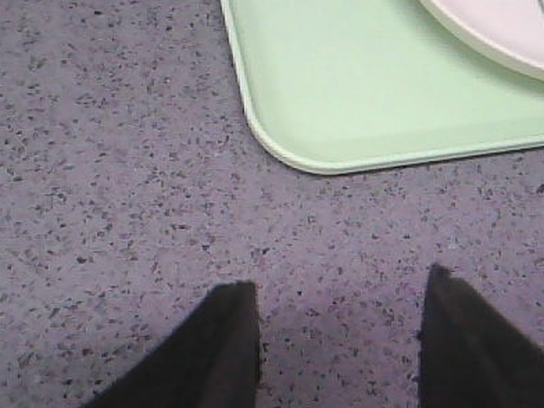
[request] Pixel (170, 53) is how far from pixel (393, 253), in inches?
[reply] 5.2 inches.
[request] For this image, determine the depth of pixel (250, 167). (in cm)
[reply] 28.5 centimeters.
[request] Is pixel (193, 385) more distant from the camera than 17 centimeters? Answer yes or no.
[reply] No.
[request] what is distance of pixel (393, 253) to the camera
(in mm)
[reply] 274 millimeters.
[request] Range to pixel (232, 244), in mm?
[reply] 269 millimeters.
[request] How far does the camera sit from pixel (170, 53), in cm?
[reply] 30.6 centimeters.
